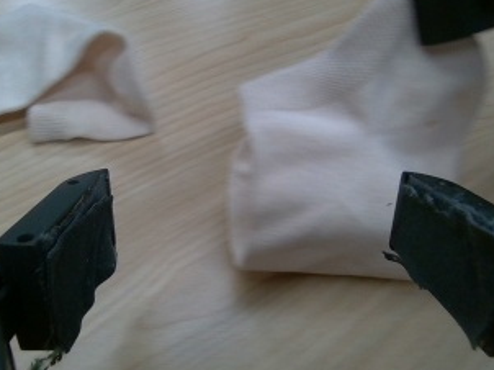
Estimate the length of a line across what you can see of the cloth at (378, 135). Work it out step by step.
Actual span ≈ 6.8 cm
Edges: (243, 119), (459, 145)
Span in the image = sqrt((459 - 243)^2 + (145 - 119)^2) = 218 px
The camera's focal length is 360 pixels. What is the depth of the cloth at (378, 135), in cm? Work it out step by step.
Distance from the camera = focal length * actual span / span in the image = 360 * 6.8 / 218 = 11.2 cm
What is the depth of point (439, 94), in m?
0.12
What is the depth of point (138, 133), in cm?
17.7
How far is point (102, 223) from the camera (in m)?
0.09
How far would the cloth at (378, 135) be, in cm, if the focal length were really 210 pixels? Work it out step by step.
Distance from the camera = focal length * actual span / span in the image = 210 * 6.8 / 218 = 6.6 cm
